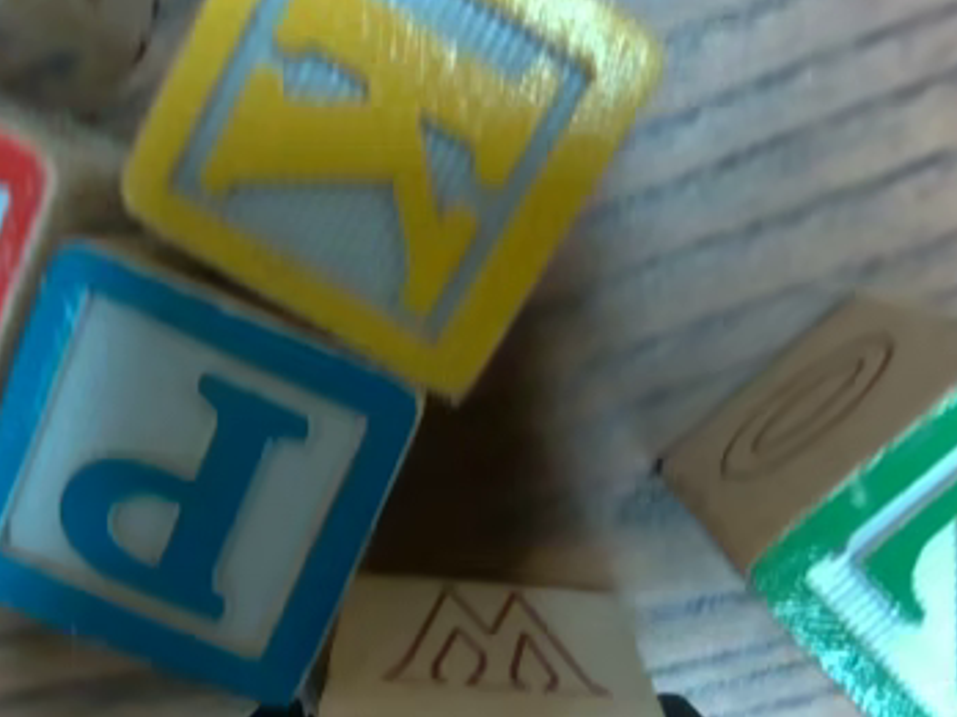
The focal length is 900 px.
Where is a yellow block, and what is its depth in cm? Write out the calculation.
Pixel: (408, 86)
Edge pixels: (202, 11), (568, 223)
Span in the image = sqrt((568 - 202)^2 + (223 - 11)^2) = 423 px
Actual span: about 3.0 cm
Depth = focal length * actual span / span in the image = 900 * 3.0 / 423 = 6.4 cm
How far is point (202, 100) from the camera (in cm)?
6.4
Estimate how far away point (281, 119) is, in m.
0.064
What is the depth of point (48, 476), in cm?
7.0
